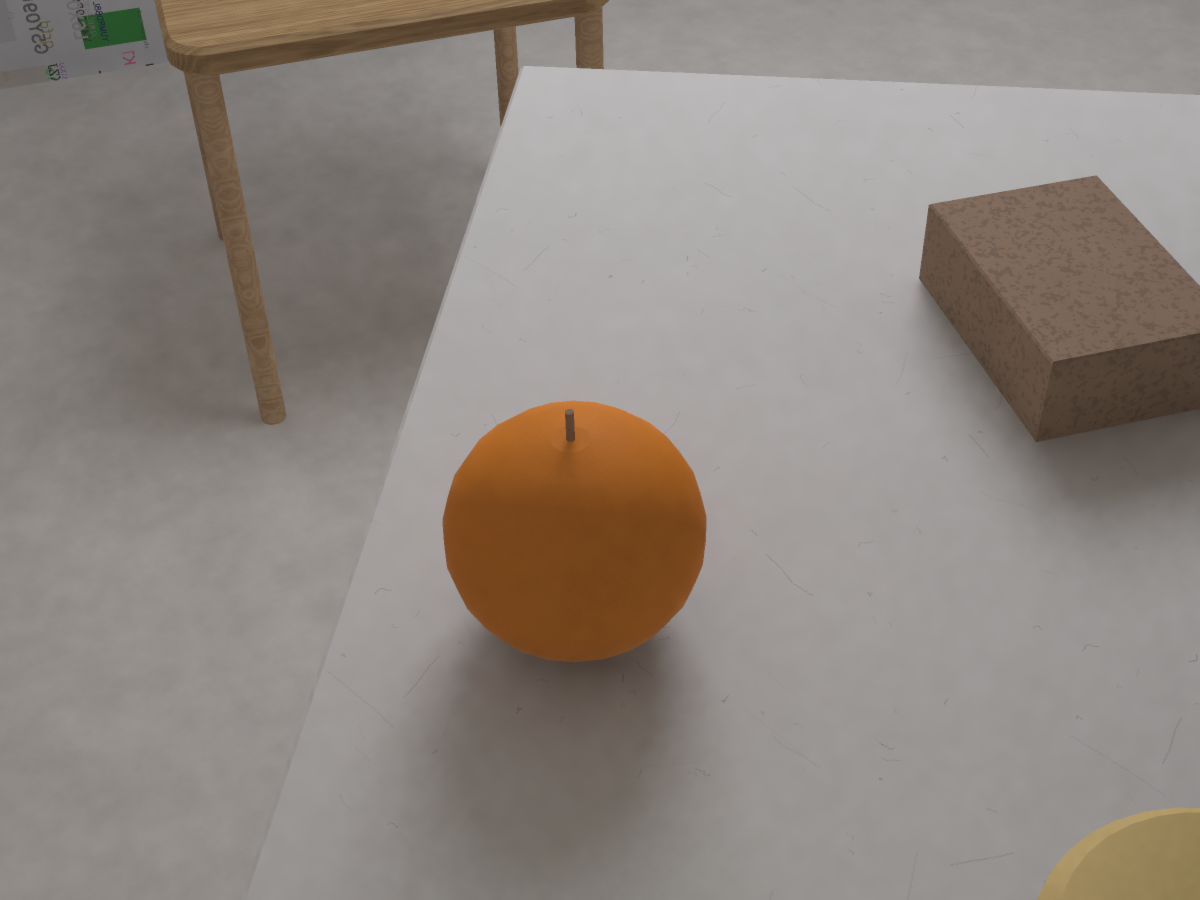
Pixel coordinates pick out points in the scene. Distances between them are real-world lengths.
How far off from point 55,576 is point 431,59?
1.10m

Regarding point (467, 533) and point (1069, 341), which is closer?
point (467, 533)

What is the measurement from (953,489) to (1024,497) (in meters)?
0.02

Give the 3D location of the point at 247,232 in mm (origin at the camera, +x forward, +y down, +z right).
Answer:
(1651, -221, -358)

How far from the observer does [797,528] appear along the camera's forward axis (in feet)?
1.75

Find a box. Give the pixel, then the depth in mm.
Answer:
(1066,305), 562 mm

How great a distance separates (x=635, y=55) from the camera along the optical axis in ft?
7.96

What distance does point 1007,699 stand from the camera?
478 mm

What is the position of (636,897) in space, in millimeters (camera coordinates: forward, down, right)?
(431, 119, 10)

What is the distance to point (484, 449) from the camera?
0.47m

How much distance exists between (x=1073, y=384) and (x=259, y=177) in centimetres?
179.5

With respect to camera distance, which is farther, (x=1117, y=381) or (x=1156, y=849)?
(x=1117, y=381)

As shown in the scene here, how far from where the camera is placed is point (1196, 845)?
31.0 centimetres

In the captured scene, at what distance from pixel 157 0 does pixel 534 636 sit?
1297 millimetres

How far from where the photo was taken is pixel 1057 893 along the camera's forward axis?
304 millimetres

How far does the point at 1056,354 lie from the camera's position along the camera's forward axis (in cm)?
54.2

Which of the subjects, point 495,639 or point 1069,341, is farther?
point 1069,341

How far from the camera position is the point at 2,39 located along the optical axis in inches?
92.41
